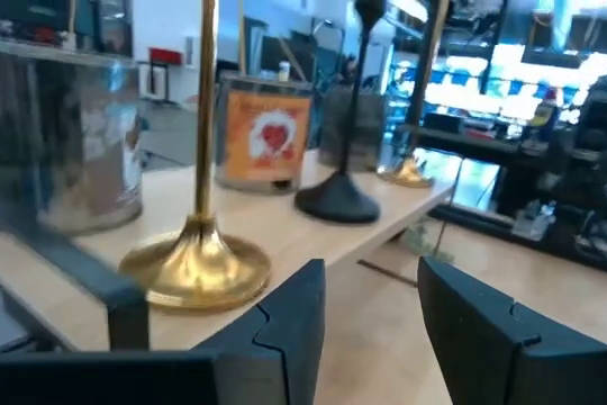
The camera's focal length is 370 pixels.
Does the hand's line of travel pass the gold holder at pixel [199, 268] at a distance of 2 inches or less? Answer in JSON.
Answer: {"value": false}
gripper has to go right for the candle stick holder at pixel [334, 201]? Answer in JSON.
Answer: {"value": false}
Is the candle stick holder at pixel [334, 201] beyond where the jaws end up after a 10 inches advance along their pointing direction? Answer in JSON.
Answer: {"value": false}
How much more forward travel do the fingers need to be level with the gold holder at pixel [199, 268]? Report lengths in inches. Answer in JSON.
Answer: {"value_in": 1.4}
